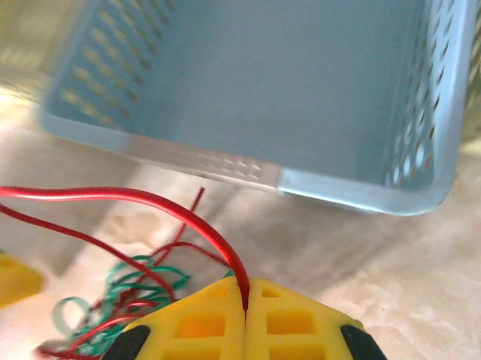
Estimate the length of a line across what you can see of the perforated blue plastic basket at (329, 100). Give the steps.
Real size ≈ 20.5 cm
Edges: (63, 62), (462, 110)
Size in pixels = √((462 - 63)² + (110 - 62)²) = 402 px
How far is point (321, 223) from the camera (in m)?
0.20
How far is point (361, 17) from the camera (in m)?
0.23
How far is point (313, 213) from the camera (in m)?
0.20
